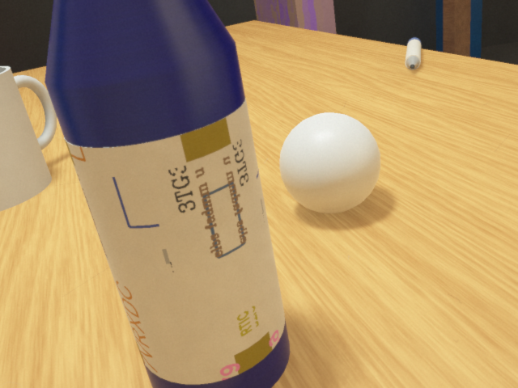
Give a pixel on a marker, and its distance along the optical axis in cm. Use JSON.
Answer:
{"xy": [413, 53], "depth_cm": 54.2}

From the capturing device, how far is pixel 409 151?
13.89 inches

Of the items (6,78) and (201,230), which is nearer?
(201,230)

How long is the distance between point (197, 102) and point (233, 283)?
5.9cm

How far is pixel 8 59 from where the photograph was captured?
3.401 m

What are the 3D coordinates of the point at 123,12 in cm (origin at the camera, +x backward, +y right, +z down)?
(-12.5, -3.4, -4.5)

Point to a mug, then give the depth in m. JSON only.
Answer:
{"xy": [21, 141], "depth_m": 0.381}

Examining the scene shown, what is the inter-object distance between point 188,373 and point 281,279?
83 millimetres

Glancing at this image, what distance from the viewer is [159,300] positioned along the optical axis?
0.156 metres

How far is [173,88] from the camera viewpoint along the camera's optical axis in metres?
0.130

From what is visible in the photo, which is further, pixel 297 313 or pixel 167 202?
pixel 297 313

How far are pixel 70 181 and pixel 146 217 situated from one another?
0.294m

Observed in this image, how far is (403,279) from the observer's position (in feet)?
0.746

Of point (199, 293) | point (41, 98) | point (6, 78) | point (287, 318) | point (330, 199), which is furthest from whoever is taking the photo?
point (41, 98)

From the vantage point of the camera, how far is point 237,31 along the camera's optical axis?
3.385 ft

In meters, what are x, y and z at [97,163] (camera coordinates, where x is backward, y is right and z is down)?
(-0.139, -0.045, -0.008)

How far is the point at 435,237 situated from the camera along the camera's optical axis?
0.830 ft

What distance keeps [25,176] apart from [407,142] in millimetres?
288

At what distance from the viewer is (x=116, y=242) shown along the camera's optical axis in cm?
15.2
